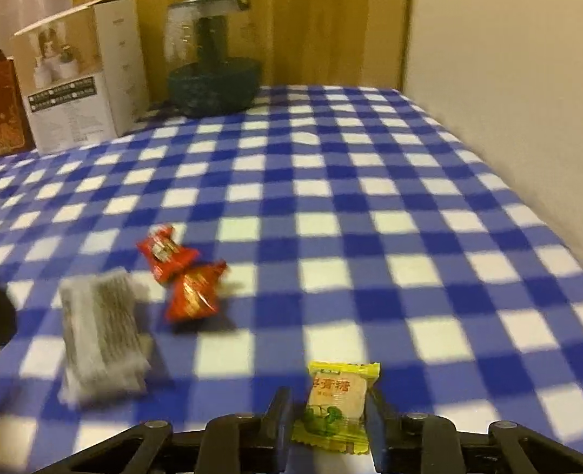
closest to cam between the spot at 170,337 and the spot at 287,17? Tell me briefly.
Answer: It's the spot at 170,337.
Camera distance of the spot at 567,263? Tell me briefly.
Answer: I'd say 23.5cm.
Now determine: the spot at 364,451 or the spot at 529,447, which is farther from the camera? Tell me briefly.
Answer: The spot at 364,451 is farther.
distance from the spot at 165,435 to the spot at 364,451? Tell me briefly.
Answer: 8.4cm
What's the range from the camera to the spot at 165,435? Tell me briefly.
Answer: It's about 8.0cm away.
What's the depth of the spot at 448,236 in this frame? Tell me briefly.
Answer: The depth is 26.8cm.
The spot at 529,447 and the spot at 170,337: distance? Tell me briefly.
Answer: Approximately 17.8cm.
